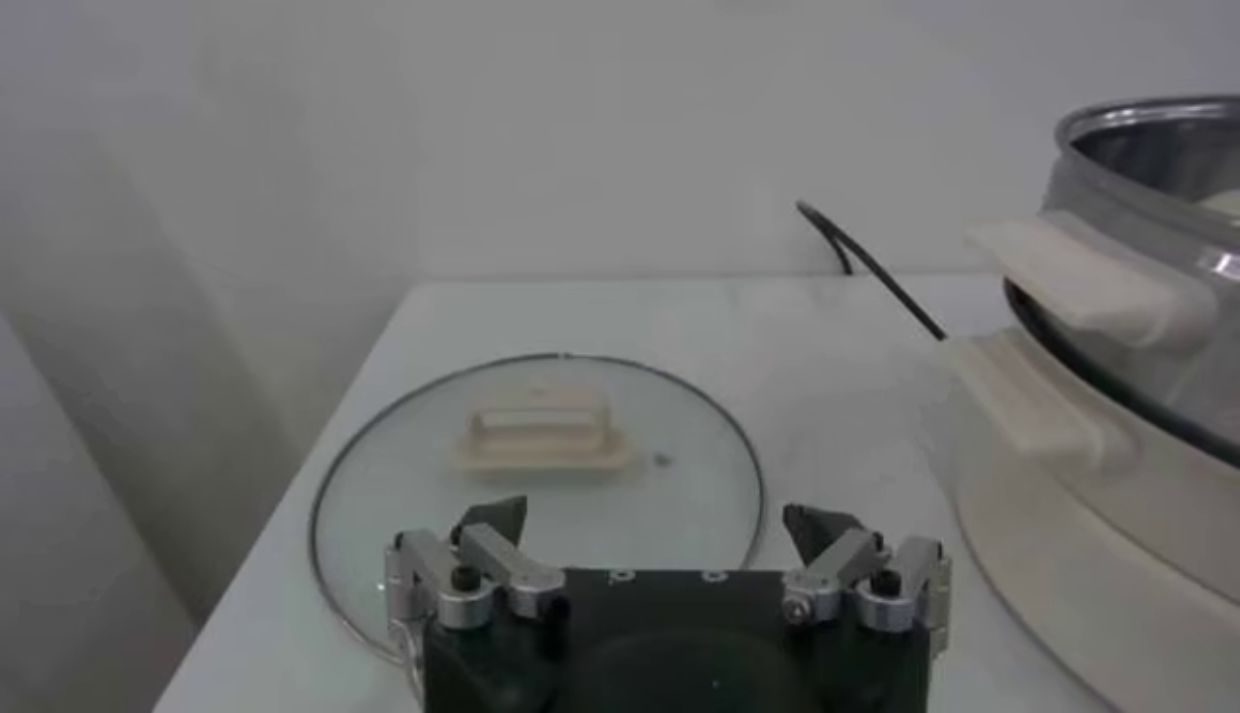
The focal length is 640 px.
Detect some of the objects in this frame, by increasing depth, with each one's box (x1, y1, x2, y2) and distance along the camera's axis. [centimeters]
1. metal steamer pot: [946, 97, 1240, 711], 25.8 cm
2. glass pot lid: [308, 355, 765, 661], 37.7 cm
3. black power cord: [796, 202, 947, 341], 62.9 cm

